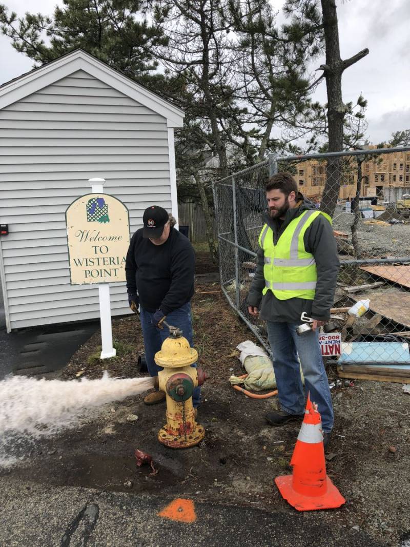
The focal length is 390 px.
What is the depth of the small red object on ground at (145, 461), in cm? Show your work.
Endpoints: (134, 454), (157, 471)
True size ≈ 20.7 cm
Size in the image = √((157 − 134)² + (471 − 454)²) = 29 px
Distance from the camera = focal length × true size ÷ size in the image = 390 × 20.7 ÷ 29 = 278.4 cm
